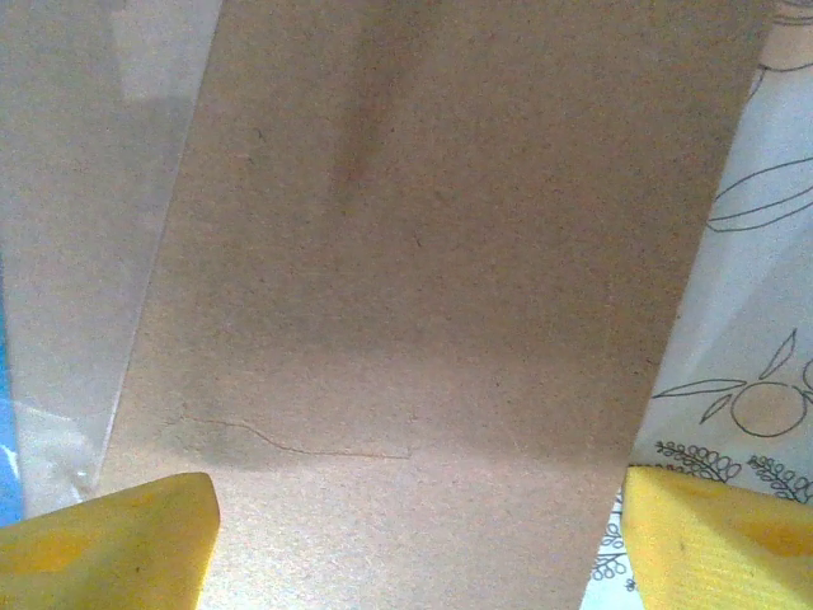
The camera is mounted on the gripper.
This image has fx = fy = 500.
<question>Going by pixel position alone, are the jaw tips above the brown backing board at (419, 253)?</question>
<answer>No.</answer>
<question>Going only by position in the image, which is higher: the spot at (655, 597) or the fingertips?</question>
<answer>The fingertips are higher in the image.</answer>
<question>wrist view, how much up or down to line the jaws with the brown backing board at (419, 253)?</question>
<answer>It's 4.4 cm up.</answer>
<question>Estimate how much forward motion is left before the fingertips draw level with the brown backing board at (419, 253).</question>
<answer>The brown backing board at (419, 253) is 1.0 cm ahead.</answer>
